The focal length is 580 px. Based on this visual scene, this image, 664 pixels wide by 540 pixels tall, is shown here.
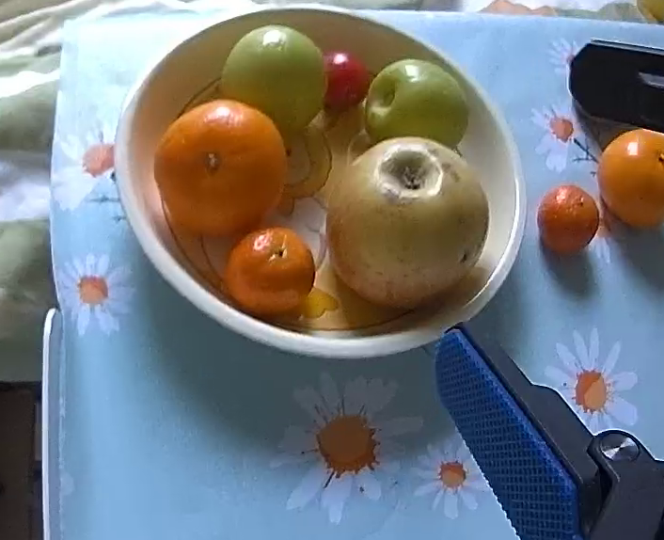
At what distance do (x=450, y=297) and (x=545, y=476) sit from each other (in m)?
0.177

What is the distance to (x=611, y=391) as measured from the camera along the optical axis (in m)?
0.283

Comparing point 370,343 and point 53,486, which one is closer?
point 53,486

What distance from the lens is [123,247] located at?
0.849 feet

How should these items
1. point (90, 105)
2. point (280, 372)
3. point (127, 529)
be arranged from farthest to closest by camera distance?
point (90, 105), point (280, 372), point (127, 529)

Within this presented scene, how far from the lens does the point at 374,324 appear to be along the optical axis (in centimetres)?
26.1

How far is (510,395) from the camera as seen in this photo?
93 mm

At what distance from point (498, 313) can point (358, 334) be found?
8.5 cm

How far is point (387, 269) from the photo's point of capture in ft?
0.757

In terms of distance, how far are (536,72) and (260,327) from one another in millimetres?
281

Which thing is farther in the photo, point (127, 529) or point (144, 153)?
point (144, 153)

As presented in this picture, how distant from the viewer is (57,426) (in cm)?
20.9

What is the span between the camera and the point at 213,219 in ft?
0.782

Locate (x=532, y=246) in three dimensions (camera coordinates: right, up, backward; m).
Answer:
(0.112, 0.009, -0.311)

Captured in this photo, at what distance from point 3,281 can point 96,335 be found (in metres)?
0.234

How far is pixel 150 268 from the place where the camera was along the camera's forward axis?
258 millimetres

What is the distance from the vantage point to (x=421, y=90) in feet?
0.880

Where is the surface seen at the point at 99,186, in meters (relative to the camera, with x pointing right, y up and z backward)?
(-0.115, 0.040, -0.269)

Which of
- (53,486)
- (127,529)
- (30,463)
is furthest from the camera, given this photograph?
(30,463)

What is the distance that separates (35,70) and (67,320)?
0.405 metres

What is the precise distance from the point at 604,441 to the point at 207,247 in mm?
210

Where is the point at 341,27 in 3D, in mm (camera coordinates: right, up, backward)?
(9, 137, -312)

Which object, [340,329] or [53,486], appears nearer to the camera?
[53,486]
